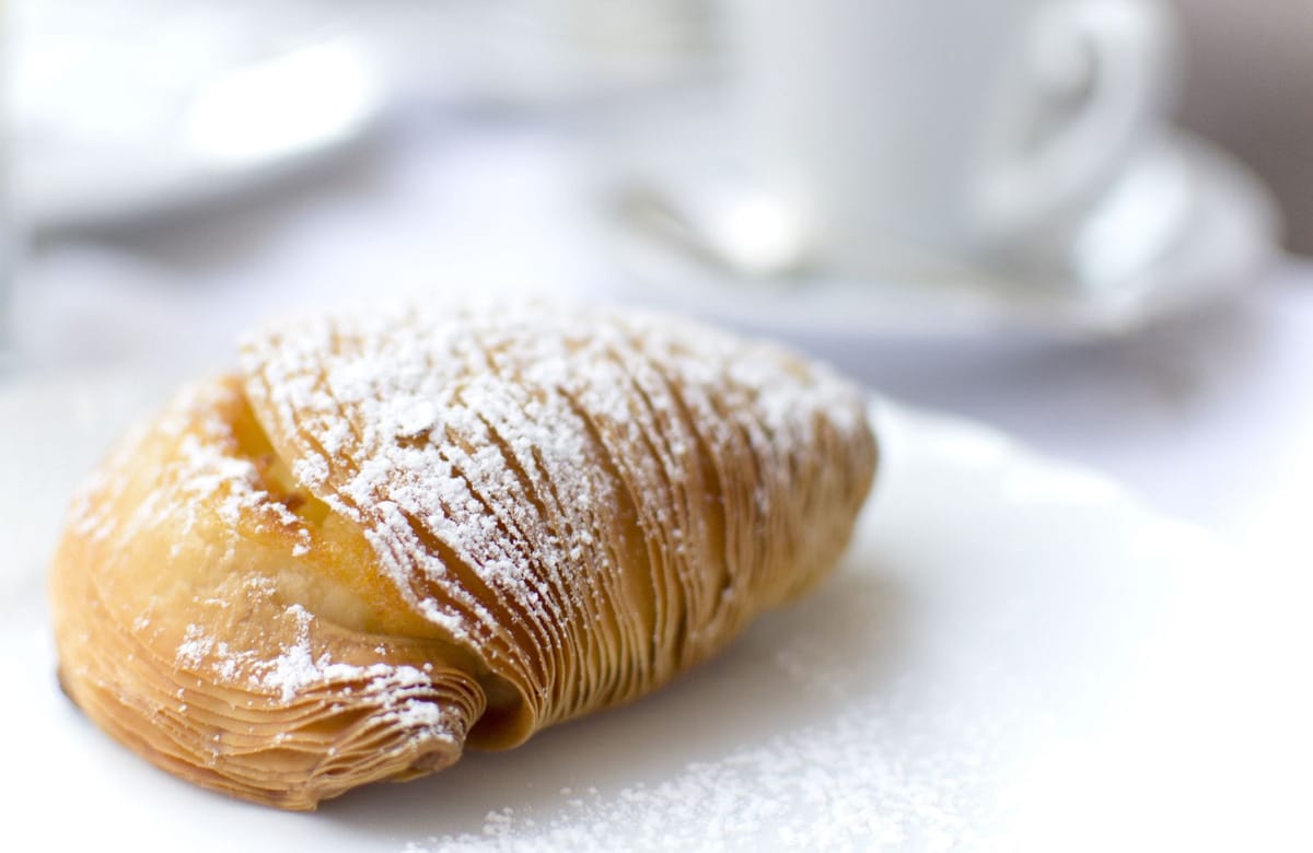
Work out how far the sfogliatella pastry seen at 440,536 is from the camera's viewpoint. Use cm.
26.9
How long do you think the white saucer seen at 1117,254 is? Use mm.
131
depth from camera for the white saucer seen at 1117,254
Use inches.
18.3
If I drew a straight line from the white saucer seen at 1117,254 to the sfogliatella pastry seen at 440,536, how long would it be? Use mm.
238
